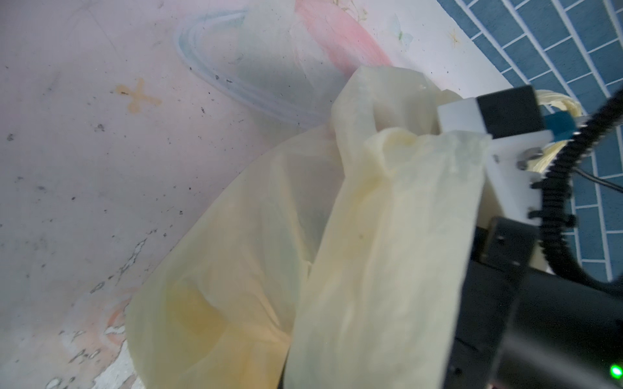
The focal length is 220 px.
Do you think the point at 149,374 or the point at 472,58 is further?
the point at 472,58

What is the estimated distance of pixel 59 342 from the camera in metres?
0.12

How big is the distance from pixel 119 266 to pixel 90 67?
0.12 metres

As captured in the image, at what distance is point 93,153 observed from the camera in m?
0.13

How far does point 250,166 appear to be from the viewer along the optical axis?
0.17 metres

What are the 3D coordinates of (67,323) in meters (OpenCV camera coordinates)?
(-0.130, 0.058, 0.119)

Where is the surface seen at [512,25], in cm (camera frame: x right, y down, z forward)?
(39.2, -32.5, 41.5)

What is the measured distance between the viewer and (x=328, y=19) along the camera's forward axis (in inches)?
9.09

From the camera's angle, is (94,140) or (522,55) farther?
(522,55)

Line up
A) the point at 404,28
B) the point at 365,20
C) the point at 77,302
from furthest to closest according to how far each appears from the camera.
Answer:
the point at 404,28, the point at 365,20, the point at 77,302

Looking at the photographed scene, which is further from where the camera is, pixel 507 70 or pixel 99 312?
pixel 507 70

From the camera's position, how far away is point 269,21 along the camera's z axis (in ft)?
0.65

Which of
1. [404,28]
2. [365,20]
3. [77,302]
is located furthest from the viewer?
[404,28]

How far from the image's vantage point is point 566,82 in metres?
0.49

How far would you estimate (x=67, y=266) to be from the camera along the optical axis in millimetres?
121

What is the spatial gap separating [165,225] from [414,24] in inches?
15.45

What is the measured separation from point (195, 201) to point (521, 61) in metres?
0.69

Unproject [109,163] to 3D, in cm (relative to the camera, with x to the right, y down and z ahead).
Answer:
(-11.9, -2.7, 13.4)

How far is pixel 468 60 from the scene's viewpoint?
389 mm

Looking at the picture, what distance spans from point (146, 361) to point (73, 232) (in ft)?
0.26

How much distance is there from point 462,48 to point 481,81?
0.230ft

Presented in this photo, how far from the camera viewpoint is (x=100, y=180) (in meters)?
0.13

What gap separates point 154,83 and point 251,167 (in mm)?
81
